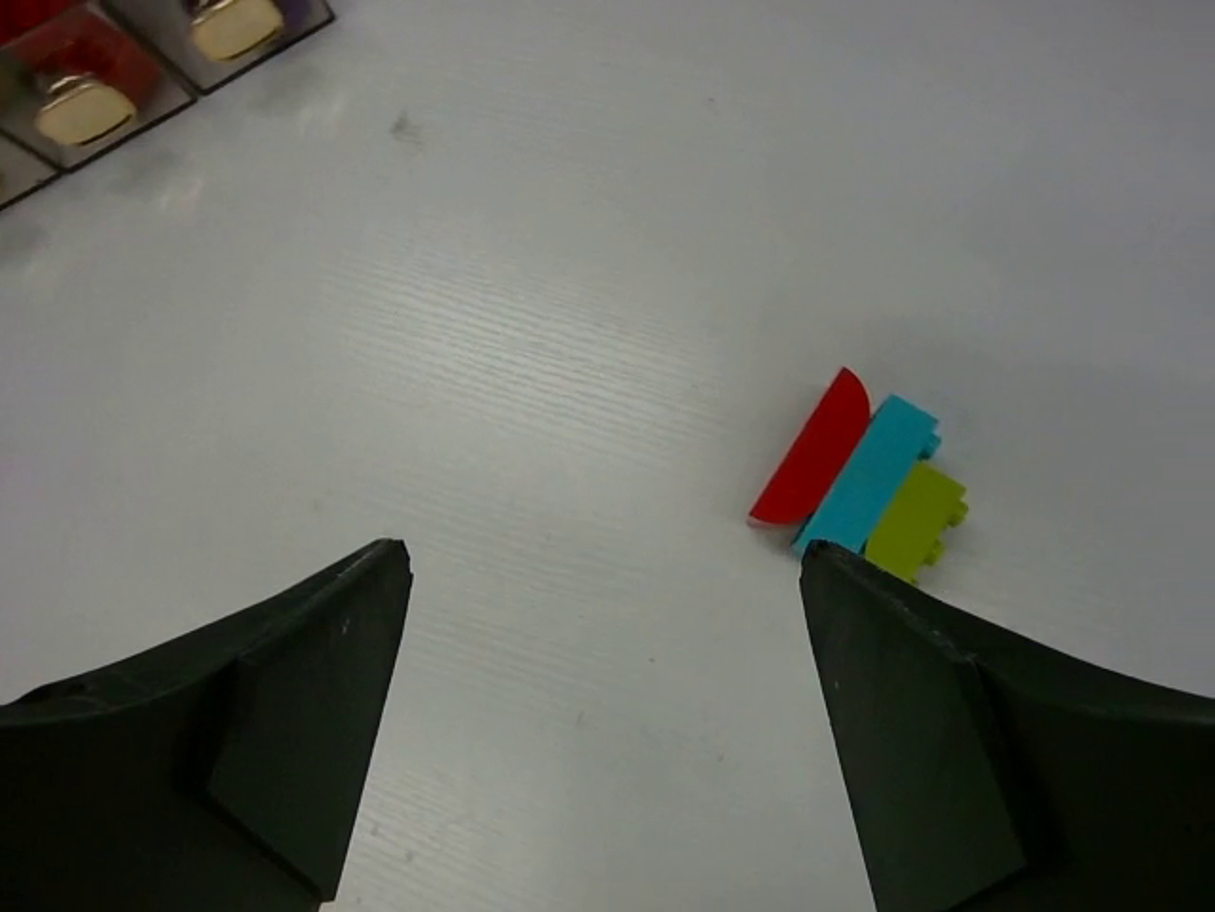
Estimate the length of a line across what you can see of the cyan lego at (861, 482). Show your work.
Actual span ≈ 1.9 cm
Opposite edges: (841, 469), (890, 501)
Span in the image = √((890 - 841)² + (501 - 469)²) = 59 px
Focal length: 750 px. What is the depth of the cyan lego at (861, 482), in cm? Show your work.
Distance = focal length × actual span / span in the image = 750 × 1.9 / 59 = 24.2 cm
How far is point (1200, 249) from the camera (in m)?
0.28
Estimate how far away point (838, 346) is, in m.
0.30
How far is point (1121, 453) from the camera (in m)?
0.27
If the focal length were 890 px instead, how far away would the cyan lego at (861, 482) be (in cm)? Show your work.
Distance = focal length × actual span / span in the image = 890 × 1.9 / 59 = 28.7 cm
